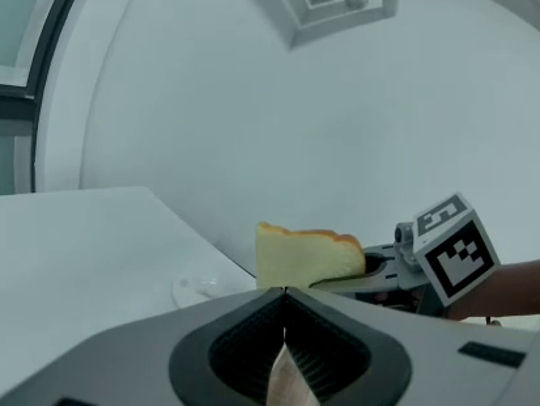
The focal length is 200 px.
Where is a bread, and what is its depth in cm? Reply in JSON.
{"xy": [306, 258], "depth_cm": 21.5}
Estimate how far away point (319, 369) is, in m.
0.067
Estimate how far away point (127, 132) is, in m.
0.544
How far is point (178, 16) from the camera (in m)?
0.479
